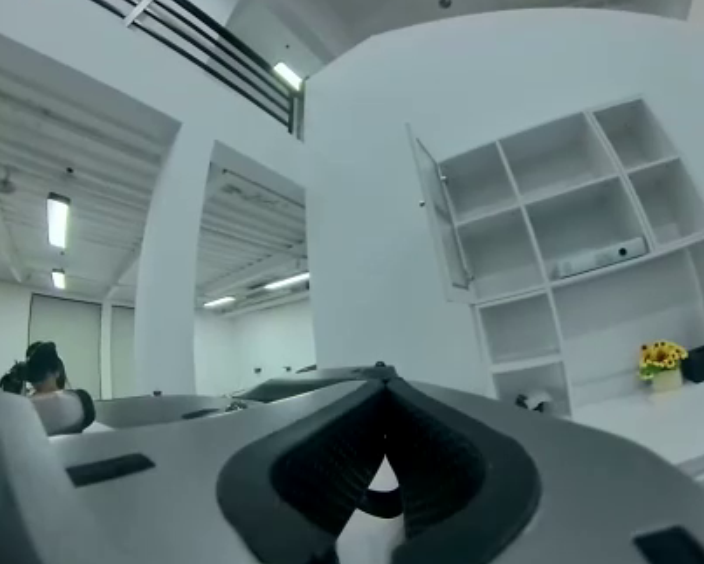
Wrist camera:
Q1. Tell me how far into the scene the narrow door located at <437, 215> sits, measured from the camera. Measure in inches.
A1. 30.9 inches

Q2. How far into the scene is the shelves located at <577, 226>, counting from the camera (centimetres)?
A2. 88.6 centimetres

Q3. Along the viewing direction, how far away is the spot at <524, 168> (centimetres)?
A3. 103.0 centimetres

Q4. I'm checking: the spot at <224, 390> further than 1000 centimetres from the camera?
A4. No

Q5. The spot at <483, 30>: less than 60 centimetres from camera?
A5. No

